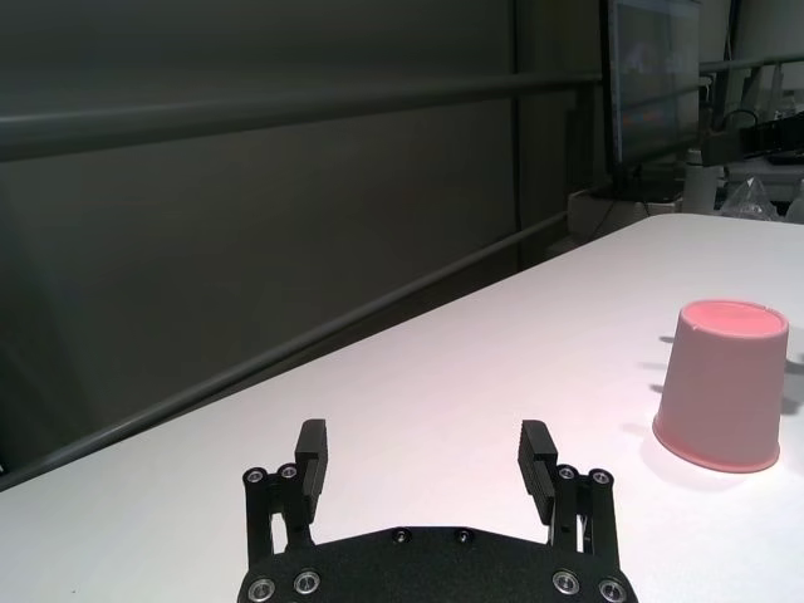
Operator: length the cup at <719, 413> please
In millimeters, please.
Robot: 99 millimetres
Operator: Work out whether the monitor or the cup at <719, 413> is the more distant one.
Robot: the monitor
